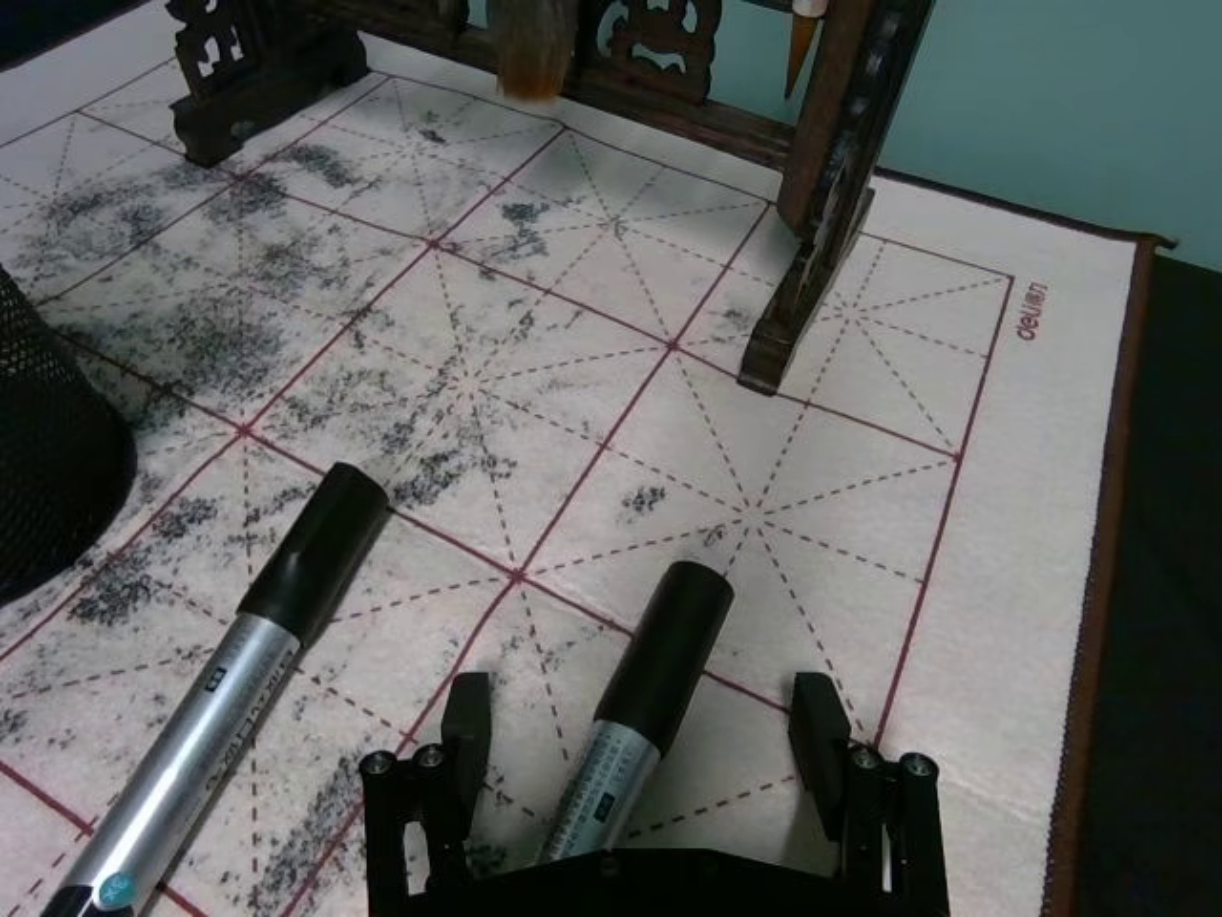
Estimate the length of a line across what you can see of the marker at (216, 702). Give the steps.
Actual size ~ 1.7 cm
Endpoints: (191, 686), (255, 727)
Size in the image = sqrt((255 - 191)**2 + (727 - 686)**2) = 76 px
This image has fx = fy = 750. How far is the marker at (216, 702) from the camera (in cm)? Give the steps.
Depth = focal length * actual size / size in the image = 750 * 1.7 / 76 = 16.8 cm
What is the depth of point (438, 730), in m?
0.179
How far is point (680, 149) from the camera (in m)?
0.329
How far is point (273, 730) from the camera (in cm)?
17.8
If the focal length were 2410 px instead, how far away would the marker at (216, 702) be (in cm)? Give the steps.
Depth = focal length * actual size / size in the image = 2410 * 1.7 / 76 = 53.9 cm
